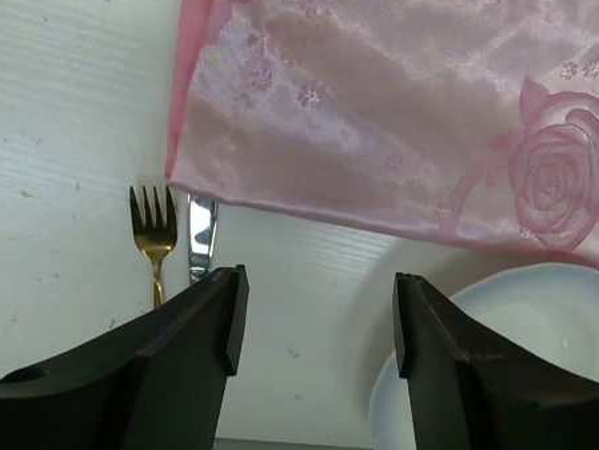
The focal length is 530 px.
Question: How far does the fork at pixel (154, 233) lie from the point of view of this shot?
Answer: approx. 301 mm

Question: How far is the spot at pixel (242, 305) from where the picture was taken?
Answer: approx. 162 mm

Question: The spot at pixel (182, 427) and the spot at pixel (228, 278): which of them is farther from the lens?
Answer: the spot at pixel (228, 278)

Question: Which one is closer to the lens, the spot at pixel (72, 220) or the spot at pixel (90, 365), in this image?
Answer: the spot at pixel (90, 365)

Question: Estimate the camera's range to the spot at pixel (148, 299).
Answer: approx. 324 mm

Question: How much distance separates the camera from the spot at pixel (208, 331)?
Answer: approx. 124 mm

